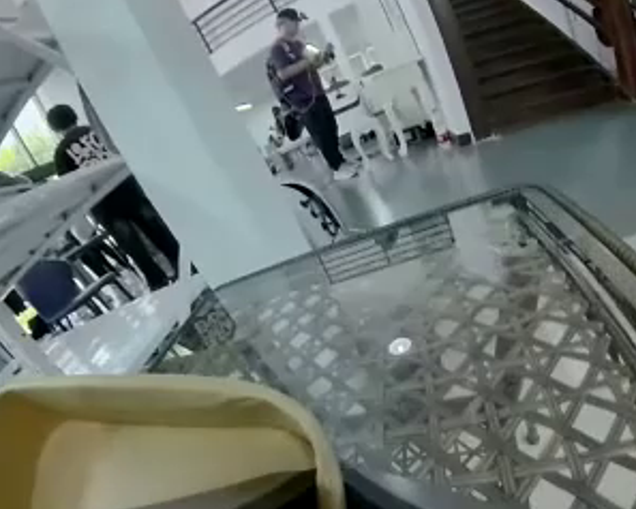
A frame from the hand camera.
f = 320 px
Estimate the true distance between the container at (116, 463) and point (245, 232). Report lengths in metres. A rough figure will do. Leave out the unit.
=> 0.7
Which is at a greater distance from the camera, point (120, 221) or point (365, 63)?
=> point (365, 63)
